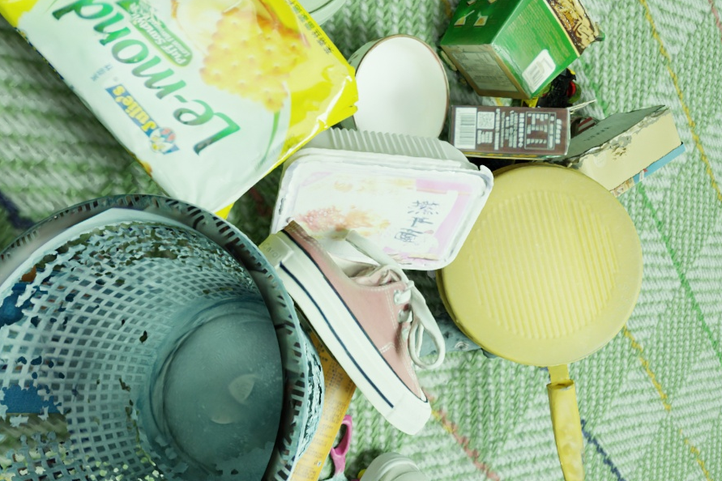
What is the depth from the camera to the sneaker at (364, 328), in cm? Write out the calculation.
Edges: (288, 223), (428, 418)
Real size across the line of sight ≈ 19.1 cm
Apparent size = √((428 - 288)² + (418 - 223)²) = 240 px
Focal length ≈ 740 px
Distance = focal length × real size / apparent size = 740 × 19.1 / 240 = 58.9 cm
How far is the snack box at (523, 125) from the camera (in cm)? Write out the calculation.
Edges: (451, 108), (596, 101)
Real size across the line of sight ≈ 13.6 cm
Apparent size = √((596 - 451)² + (108 - 101)²) = 145 px
Distance = focal length × real size / apparent size = 740 × 13.6 / 145 = 69.4 cm
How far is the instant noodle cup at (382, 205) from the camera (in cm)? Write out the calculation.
Edges: (284, 164), (477, 218)
Real size across the line of sight ≈ 17.1 cm
Apparent size = √((477 - 284)² + (218 - 164)²) = 200 px
Distance = focal length × real size / apparent size = 740 × 17.1 / 200 = 63.3 cm
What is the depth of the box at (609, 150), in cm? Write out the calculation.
Edges: (571, 168), (665, 106)
Real size across the line of sight ≈ 12.4 cm
Apparent size = √((665 - 571)² + (168 - 106)²) = 113 px
Distance = focal length × real size / apparent size = 740 × 12.4 / 113 = 81.2 cm
